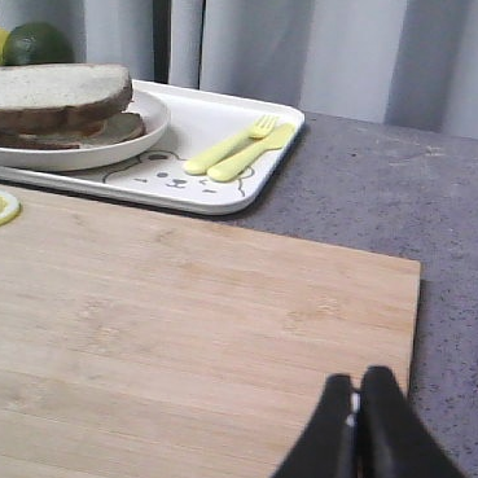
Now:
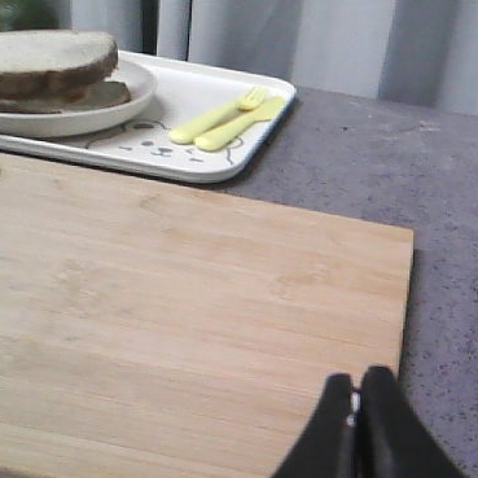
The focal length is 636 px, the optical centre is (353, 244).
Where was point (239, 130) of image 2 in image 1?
[250, 159]
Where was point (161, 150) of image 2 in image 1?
[175, 182]
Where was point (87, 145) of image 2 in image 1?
[104, 178]
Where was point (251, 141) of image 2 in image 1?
[262, 171]
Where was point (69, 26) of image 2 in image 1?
[84, 53]
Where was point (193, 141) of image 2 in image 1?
[206, 172]
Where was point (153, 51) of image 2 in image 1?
[165, 79]
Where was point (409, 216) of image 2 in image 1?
[416, 246]
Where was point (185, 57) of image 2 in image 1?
[197, 85]
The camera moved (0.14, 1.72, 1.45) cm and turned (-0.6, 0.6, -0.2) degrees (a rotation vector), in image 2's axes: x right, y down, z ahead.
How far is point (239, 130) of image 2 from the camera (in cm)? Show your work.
Match in image 1: (250, 159)
Lens distortion: small
Without the rotation = (250, 159) rotated by (0.6, -0.6, 0.2) degrees = (243, 152)
Shift in y = 152 - 130 = 22 px
Pixels from centre = 152 - 244 = -92 px
Depth = (focal length * move down - pixels from centre * move ahead) / shift = (636 * 1.72 - (-92) * 1.45) / 22 = (1093.92 - (-133.4)) / 22 = 1227.32 / 22 = 55.8 cm
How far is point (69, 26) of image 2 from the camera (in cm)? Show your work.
Match in image 1: (84, 53)
Lens distortion: small
Without the rotation = (84, 53) rotated by (0.6, -0.6, 0.2) degrees = (76, 44)
Shift in y = 44 - 26 = 18 px
Pixels from centre = 44 - 244 = -200 px
Depth = (focal length * move down - pixels from centre * move ahead) / shift = (636 * 1.72 - (-200) * 1.45) / 18 = (1093.92 - (-290)) / 18 = 1383.92 / 18 = 76.9 cm
